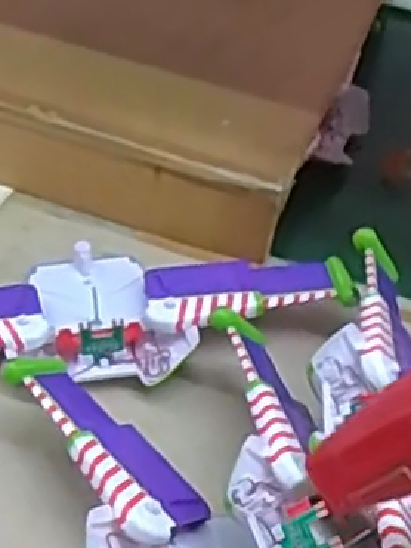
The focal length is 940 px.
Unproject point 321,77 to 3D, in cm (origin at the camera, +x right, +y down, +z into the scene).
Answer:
(8.5, -14.3, 73.6)

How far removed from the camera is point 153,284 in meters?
0.545

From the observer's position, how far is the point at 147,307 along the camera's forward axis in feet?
1.726

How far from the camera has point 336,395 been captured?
0.449 m

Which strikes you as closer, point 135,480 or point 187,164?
point 135,480

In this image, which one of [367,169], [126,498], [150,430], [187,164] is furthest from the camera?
[367,169]

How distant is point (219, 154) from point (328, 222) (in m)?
0.153

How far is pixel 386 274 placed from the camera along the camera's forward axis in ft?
1.810

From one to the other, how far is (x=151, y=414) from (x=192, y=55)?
12.90 inches

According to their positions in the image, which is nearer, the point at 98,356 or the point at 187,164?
the point at 98,356

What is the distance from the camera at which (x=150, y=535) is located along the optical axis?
15.52 inches

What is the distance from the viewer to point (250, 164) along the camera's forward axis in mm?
601

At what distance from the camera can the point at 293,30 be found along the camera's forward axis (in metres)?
0.745

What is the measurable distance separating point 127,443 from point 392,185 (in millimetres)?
368

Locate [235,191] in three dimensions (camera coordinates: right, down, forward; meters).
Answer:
(0.018, -0.049, 0.591)

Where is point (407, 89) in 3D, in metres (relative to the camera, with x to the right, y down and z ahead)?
(0.195, -0.176, 0.971)

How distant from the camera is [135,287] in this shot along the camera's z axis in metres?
0.547

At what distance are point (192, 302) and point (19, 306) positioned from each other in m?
0.097

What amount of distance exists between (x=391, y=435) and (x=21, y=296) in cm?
27.1

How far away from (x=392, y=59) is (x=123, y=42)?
1.093 feet

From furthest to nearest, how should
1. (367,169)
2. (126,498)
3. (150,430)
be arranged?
(367,169)
(150,430)
(126,498)

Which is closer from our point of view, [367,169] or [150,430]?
[150,430]

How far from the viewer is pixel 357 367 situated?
46.5 cm
